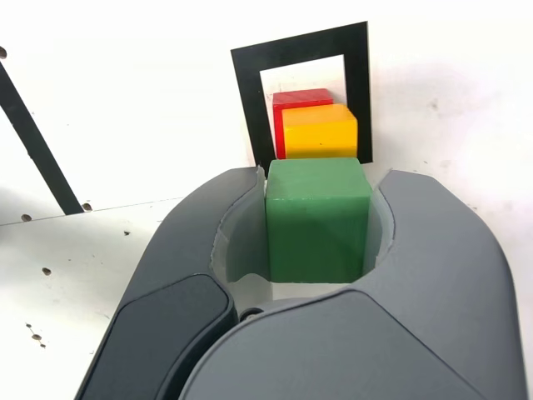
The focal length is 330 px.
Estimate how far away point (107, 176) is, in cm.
28.6
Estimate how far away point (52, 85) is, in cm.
24.9
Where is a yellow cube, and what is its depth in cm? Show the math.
Location: (319, 131)
Endpoints: (284, 132), (357, 130)
Size in the image = √((357 - 284)² + (132 - 130)²) = 73 px
True size ≈ 3.9 cm
Distance from the camera = focal length × true size / size in the image = 330 × 3.9 / 73 = 17.6 cm
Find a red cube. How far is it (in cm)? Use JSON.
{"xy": [284, 100], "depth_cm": 22.3}
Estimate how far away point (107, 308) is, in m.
0.368
